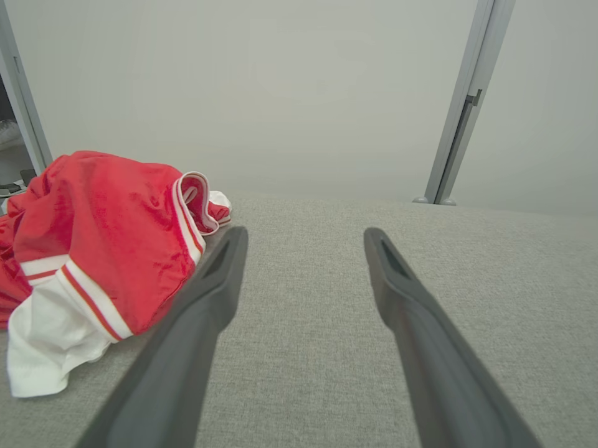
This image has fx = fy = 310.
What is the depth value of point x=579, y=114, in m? 0.610 metres, roughly.
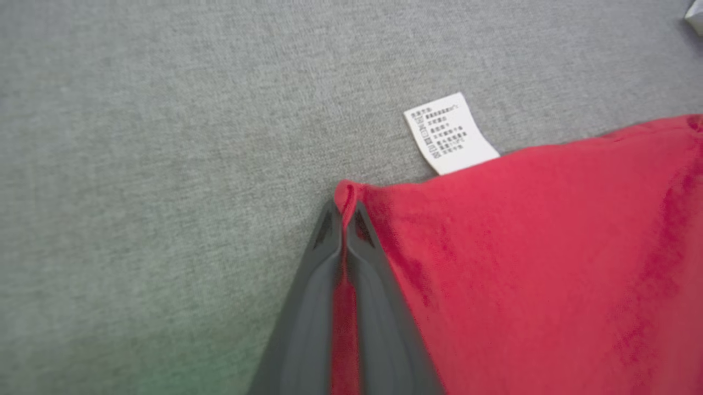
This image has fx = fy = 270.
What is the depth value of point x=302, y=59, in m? 0.102 metres, roughly.
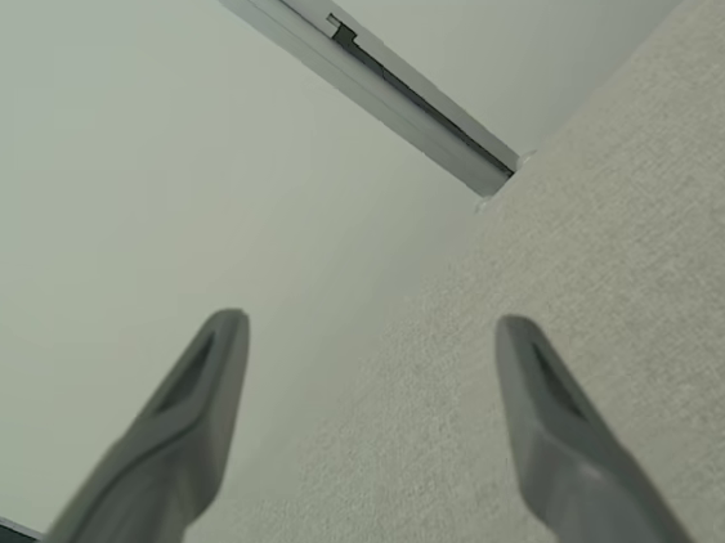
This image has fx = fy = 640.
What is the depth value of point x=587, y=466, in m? 0.075 metres, roughly.
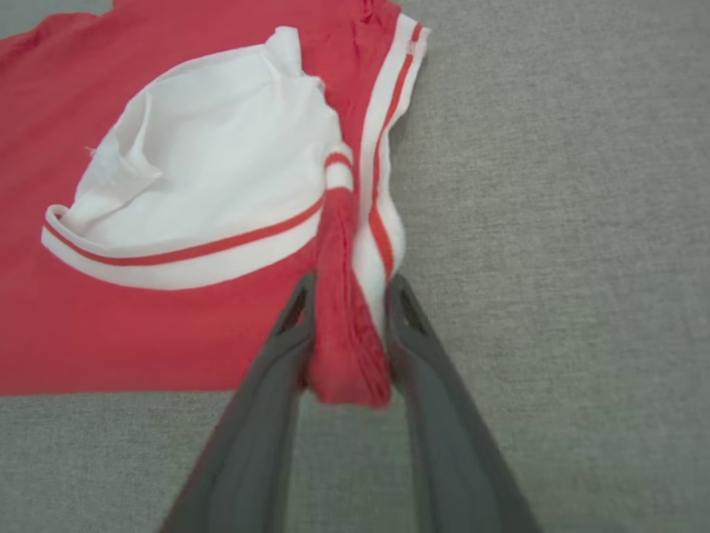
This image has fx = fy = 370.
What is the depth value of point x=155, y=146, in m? 0.156 metres, roughly.
